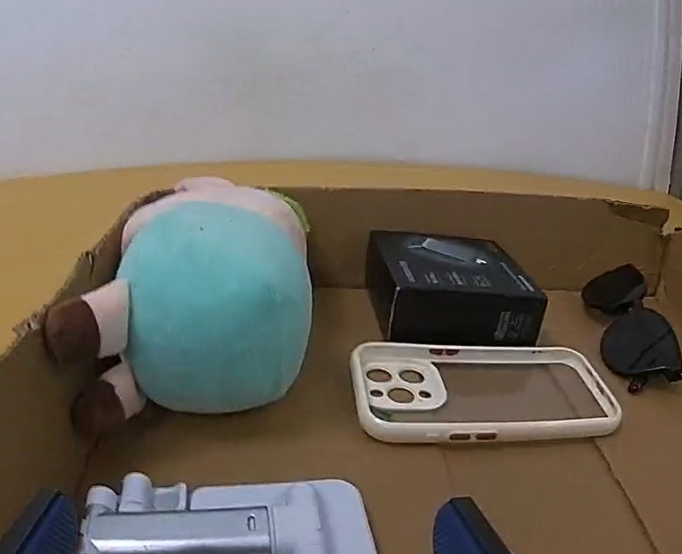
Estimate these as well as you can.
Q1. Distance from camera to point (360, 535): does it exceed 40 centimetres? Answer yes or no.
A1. No

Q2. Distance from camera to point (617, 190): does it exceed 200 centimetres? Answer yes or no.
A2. No

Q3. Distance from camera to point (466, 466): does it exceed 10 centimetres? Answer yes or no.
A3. Yes

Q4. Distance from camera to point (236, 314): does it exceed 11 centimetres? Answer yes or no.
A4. Yes

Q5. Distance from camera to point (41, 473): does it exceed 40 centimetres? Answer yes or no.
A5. No

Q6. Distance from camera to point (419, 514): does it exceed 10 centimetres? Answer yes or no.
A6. Yes

